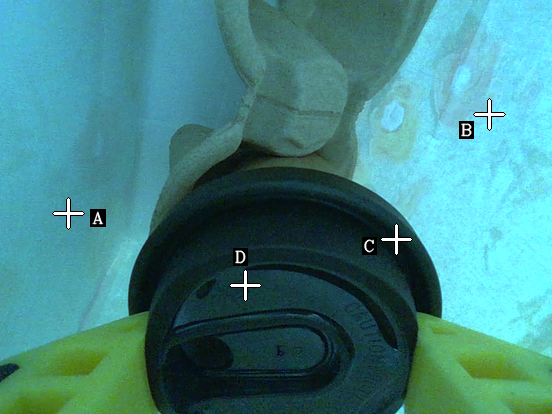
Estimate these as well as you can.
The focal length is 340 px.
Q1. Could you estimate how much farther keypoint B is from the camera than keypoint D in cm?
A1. Approximately 11.1 cm.

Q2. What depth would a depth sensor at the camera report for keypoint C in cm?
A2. Approximately 8.1 cm.

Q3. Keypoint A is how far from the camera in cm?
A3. Approximately 18.4 cm.

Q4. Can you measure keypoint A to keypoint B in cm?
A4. Approximately 23.8 cm.

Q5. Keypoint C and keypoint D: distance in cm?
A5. Approximately 3.8 cm.

